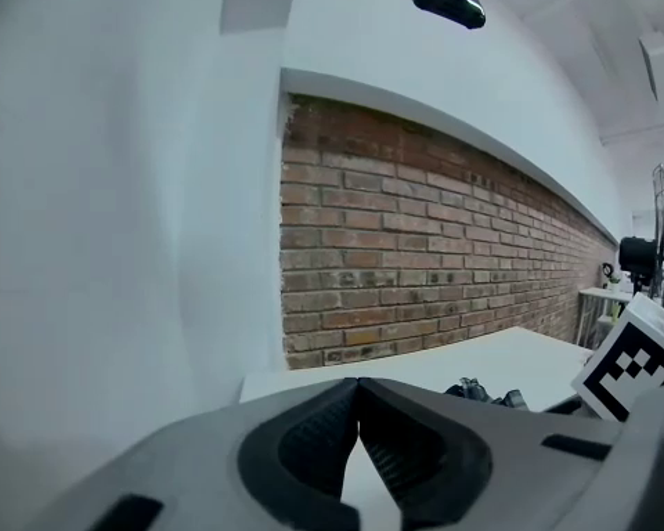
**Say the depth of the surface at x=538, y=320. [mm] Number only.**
915

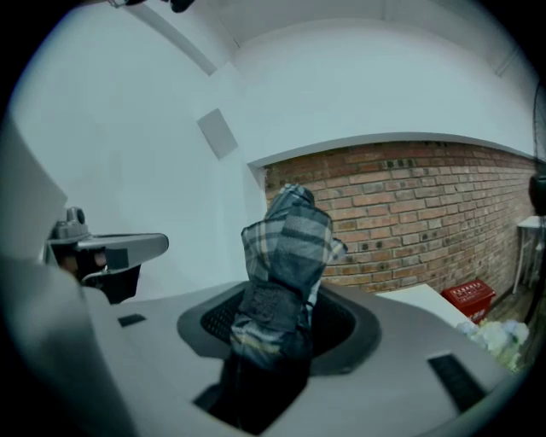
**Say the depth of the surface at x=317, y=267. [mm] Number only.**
76

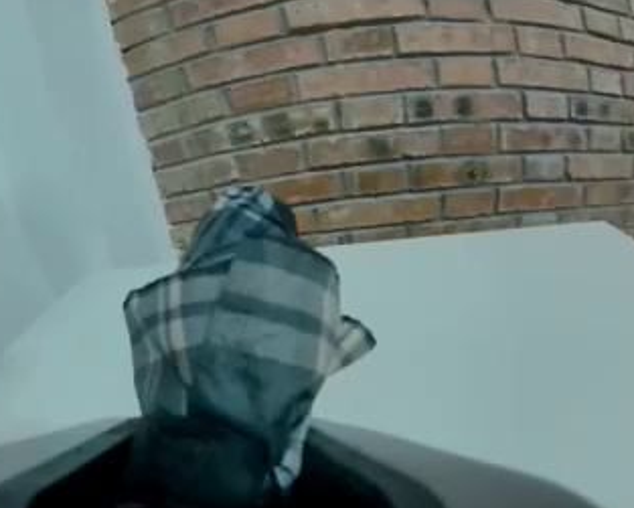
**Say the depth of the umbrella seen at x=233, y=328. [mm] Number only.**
69

